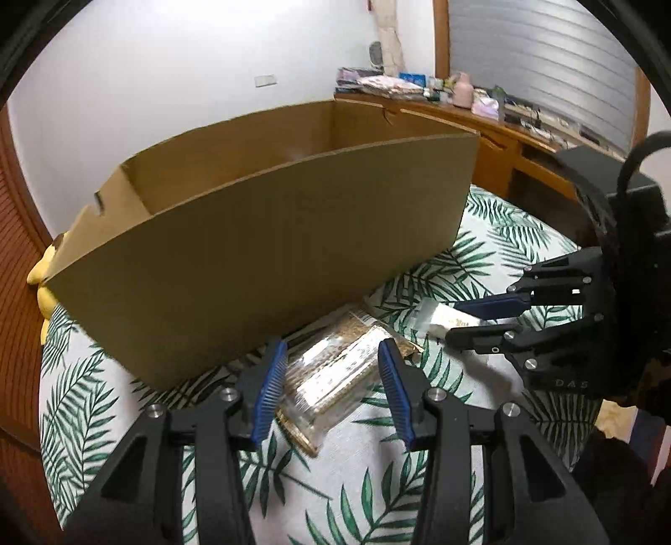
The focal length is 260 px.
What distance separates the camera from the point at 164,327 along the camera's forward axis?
0.389 feet

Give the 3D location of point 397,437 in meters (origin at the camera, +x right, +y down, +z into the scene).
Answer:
(0.039, 0.096, 0.131)

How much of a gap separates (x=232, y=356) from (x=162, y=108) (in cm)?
186.9

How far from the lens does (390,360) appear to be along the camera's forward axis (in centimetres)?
10.2

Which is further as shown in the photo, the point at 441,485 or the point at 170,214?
the point at 170,214

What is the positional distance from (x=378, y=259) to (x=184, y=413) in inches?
6.26

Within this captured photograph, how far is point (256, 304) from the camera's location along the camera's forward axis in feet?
0.484

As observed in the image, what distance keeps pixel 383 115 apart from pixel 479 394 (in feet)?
0.940

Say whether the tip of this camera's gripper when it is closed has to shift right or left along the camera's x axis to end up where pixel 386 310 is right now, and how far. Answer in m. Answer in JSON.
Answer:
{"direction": "right", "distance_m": 0.043}

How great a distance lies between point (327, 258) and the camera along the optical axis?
15.7 centimetres

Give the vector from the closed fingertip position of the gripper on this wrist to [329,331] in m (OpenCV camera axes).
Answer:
(-0.002, -0.001, 0.033)

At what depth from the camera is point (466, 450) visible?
2.02 inches

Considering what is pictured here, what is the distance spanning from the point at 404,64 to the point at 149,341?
2.257m

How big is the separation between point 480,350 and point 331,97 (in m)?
2.310

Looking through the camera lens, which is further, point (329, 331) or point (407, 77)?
point (407, 77)

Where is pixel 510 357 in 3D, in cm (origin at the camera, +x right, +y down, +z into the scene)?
(10.5, 4.7, 12.1)

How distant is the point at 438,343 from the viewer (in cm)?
17.5

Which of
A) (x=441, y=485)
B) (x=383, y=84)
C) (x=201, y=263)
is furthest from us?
(x=383, y=84)

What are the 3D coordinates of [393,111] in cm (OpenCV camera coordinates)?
(40.3, -111.3, 142.8)

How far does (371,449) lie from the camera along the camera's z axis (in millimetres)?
127

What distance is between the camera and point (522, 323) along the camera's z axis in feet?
0.585

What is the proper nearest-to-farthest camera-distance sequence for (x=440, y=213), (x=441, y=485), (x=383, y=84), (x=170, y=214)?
1. (x=441, y=485)
2. (x=170, y=214)
3. (x=440, y=213)
4. (x=383, y=84)

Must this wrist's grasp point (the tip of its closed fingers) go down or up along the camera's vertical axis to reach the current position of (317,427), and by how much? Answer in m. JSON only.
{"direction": "down", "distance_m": 0.050}

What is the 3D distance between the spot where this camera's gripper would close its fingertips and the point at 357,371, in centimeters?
2.7

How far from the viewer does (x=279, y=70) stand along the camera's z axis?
1441mm

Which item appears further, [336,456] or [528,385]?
[336,456]

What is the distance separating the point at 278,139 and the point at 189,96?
1653mm
